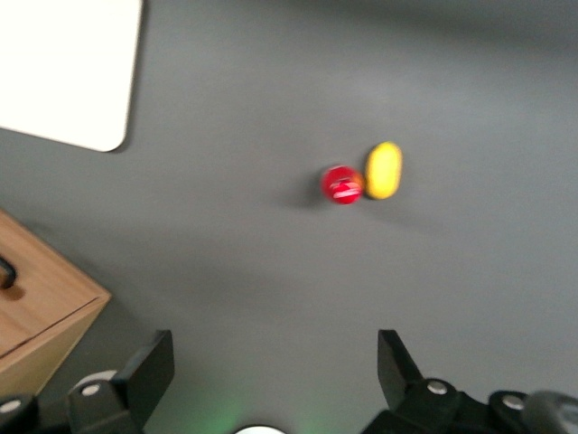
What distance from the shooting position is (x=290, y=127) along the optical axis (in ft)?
1.82

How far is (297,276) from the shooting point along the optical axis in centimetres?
60.1

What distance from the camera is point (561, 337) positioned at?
0.60 metres

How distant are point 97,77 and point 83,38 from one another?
2.39 inches

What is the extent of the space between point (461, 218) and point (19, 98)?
0.75m

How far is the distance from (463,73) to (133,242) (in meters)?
0.61

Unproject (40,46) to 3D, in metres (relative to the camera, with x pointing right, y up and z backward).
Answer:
(-0.401, 0.271, -0.547)

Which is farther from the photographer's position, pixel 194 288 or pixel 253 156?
pixel 194 288

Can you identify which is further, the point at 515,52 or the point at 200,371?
the point at 200,371

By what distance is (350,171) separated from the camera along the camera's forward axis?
44.8 cm

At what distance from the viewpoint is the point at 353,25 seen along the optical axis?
1.721ft

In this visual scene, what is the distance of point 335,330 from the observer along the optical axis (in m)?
0.62

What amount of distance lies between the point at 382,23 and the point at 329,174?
260 mm

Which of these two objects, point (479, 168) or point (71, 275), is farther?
point (71, 275)

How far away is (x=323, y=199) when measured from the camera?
0.57 metres

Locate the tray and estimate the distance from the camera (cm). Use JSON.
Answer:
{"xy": [63, 73], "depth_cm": 55.4}

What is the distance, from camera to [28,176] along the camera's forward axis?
0.59m

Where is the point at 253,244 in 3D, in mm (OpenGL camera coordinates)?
(-68, -46, -594)

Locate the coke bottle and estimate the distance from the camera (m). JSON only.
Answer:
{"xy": [342, 185], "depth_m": 0.395}
